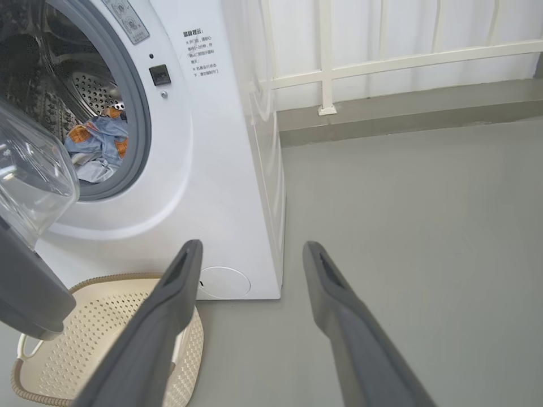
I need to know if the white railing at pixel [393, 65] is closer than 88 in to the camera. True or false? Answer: True
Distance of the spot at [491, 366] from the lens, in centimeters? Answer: 42.0 cm
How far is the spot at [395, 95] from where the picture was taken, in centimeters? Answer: 115.9 cm
